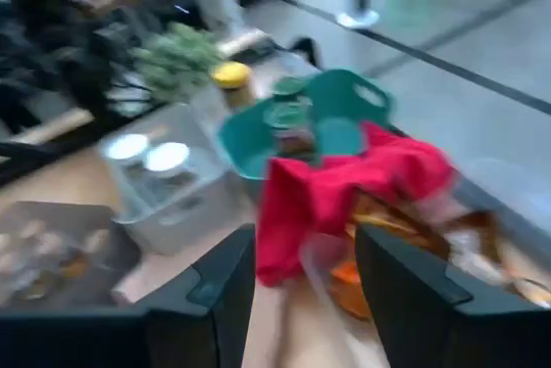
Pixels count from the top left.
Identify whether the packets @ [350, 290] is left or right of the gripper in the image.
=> right
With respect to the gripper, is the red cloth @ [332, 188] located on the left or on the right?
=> right
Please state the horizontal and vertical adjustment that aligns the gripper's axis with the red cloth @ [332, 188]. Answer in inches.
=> 1.7 to the right / 2.0 down
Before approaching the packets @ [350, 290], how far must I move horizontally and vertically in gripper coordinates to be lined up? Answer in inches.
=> 2.4 to the right / 5.4 down
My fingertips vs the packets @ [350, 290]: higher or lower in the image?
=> higher
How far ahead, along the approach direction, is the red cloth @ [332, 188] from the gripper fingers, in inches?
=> 7.0
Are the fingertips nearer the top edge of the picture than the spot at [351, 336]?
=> yes
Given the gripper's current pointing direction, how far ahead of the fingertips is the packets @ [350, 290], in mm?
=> 146
